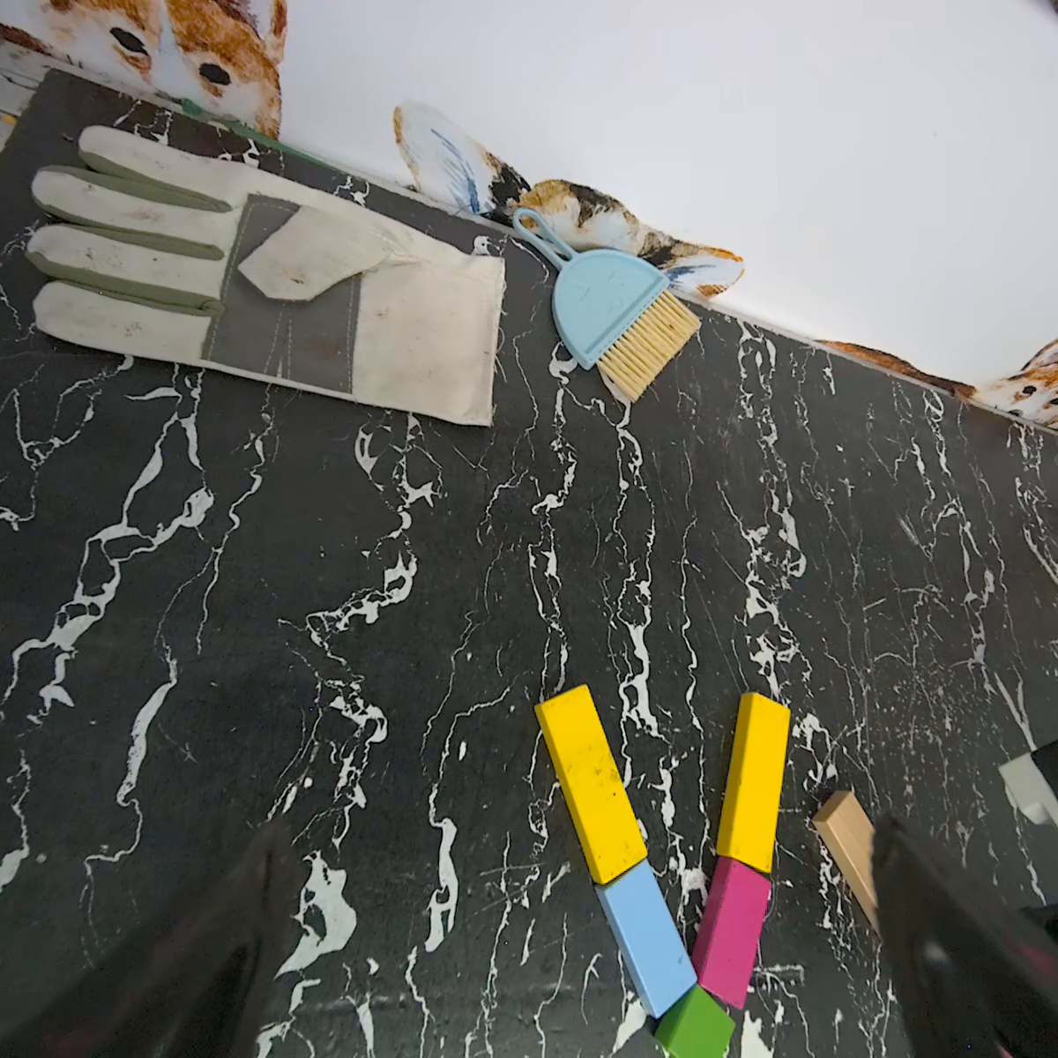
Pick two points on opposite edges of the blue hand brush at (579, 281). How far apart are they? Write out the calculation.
Actual size ≈ 15.2 cm
Endpoints: (513, 224), (670, 360)
Apparent size = √((670 − 513)² + (360 − 224)²) = 208 px
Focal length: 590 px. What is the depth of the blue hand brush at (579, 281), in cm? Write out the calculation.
Distance from the camera = focal length × actual size ÷ apparent size = 590 × 15.2 ÷ 208 = 43.1 cm
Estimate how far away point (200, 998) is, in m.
0.071
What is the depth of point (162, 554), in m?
0.288
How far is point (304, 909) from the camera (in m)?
0.262
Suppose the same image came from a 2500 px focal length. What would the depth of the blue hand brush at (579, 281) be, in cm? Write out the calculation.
Distance from the camera = focal length × actual size ÷ apparent size = 2500 × 15.2 ÷ 208 = 182.7 cm
